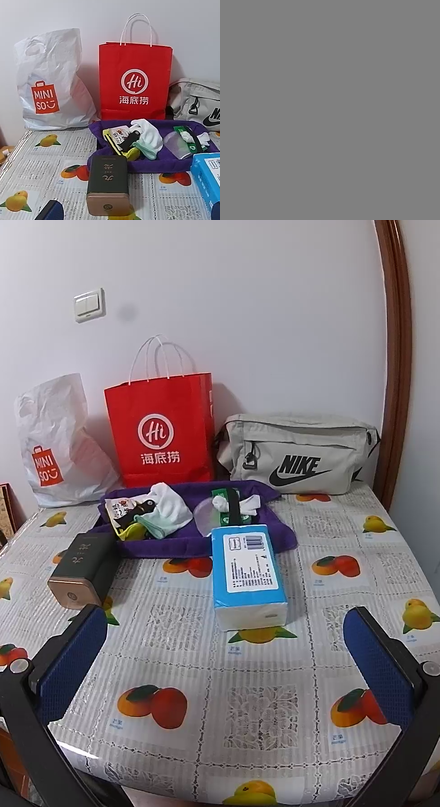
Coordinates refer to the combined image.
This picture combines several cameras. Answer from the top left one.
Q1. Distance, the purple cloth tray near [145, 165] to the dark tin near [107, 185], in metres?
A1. Roughly 0.132 metres

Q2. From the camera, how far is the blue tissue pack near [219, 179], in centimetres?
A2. Roughly 32.9 centimetres

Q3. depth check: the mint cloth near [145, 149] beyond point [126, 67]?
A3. No

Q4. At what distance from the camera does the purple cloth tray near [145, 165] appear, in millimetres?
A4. Roughly 422 millimetres

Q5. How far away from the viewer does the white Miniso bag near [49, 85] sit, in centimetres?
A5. Roughly 52.5 centimetres

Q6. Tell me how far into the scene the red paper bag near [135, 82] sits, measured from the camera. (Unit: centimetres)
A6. Roughly 59.5 centimetres

